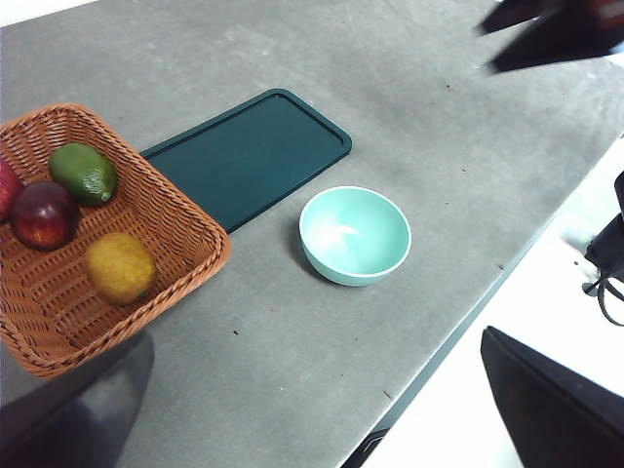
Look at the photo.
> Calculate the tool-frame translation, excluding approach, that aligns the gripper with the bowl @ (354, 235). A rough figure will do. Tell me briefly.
It's 40mm right and 113mm down.
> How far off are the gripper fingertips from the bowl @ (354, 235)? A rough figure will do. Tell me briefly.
approx 401mm
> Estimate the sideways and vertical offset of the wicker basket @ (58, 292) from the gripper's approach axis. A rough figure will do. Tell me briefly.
Go 250mm left and 131mm down.
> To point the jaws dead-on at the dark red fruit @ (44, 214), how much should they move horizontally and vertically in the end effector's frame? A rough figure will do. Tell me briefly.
Move 259mm left and 58mm down.
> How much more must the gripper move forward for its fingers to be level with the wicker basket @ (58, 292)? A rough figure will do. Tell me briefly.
Approx. 275mm.
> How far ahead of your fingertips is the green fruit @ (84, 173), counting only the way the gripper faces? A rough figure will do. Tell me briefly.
Something like 341mm.
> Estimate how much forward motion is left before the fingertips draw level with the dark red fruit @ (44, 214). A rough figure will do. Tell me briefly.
Roughly 292mm.
